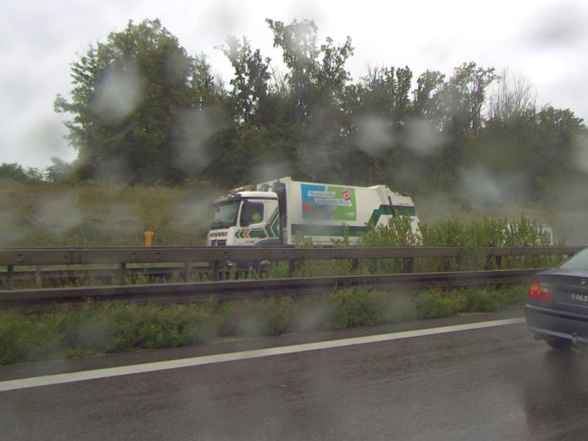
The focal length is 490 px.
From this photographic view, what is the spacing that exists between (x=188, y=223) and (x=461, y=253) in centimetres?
2593

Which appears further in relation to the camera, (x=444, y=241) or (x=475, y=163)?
(x=475, y=163)

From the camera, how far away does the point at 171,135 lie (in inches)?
2450

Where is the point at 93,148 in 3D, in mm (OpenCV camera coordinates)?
(-18802, -6510, 46325)

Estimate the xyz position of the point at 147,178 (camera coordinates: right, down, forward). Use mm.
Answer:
(-13788, -3775, 46431)

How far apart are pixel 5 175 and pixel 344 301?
33639 millimetres

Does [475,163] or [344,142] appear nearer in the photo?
[344,142]

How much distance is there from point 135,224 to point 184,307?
26.5 m

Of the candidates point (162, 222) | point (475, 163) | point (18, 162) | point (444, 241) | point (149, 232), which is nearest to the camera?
point (444, 241)

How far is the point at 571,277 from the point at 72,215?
3024 cm

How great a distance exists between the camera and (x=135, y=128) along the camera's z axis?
4378 cm

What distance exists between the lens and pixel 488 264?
10860mm

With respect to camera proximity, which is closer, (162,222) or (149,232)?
(149,232)

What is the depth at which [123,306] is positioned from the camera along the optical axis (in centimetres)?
616

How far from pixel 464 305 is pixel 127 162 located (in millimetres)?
40929

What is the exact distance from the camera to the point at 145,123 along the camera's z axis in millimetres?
52307

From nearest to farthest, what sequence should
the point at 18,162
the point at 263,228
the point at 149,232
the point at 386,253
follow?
the point at 386,253, the point at 263,228, the point at 149,232, the point at 18,162

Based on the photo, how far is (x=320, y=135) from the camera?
62.6m

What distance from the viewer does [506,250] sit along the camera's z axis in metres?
10.8

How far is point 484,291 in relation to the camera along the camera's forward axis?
9690 mm

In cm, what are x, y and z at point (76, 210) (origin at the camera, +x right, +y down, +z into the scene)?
(-1321, -58, 2999)

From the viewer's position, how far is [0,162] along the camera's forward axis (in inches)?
1406

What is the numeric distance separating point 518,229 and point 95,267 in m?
9.07
